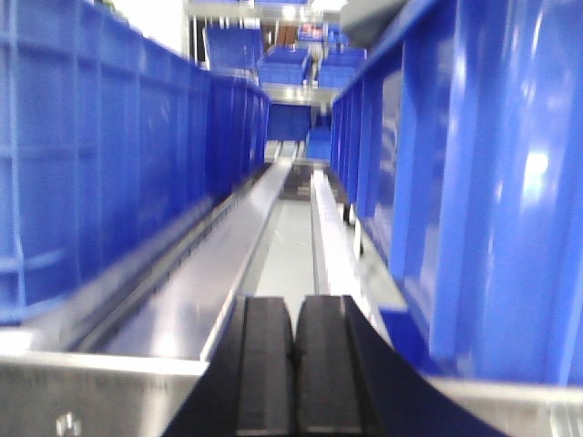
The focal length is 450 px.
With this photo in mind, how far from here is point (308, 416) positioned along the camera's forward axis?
0.07 meters

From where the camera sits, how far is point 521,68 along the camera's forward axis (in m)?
0.17

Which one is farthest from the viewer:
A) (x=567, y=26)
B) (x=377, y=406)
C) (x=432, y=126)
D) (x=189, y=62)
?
(x=189, y=62)

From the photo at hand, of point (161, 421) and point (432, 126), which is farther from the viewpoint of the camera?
point (432, 126)

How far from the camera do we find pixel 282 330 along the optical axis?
95mm

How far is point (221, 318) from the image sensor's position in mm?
239

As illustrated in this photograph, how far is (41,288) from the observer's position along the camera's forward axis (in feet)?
0.79

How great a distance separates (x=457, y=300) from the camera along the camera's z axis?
0.684ft

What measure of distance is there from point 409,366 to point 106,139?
10.22 inches

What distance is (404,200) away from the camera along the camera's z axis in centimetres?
28.0

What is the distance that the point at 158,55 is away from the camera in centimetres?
36.4

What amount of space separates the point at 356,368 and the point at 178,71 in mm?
398

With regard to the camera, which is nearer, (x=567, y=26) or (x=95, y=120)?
(x=567, y=26)

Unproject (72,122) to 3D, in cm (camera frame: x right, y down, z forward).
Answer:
(-12.0, -4.4, 24.9)

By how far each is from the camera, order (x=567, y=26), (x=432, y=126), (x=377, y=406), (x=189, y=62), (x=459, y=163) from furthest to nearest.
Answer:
(x=189, y=62)
(x=432, y=126)
(x=459, y=163)
(x=567, y=26)
(x=377, y=406)

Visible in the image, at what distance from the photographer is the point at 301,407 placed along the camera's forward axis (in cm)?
7.4

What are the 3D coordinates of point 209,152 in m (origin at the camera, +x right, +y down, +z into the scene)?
(-0.110, -0.069, 0.609)

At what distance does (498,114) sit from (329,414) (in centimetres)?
14.6

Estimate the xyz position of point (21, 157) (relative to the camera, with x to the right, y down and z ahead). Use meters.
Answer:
(-0.128, -0.022, 0.216)

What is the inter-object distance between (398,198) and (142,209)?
20.5 cm

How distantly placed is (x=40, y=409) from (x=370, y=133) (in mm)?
376

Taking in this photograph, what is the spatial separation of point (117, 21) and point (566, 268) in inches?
10.72
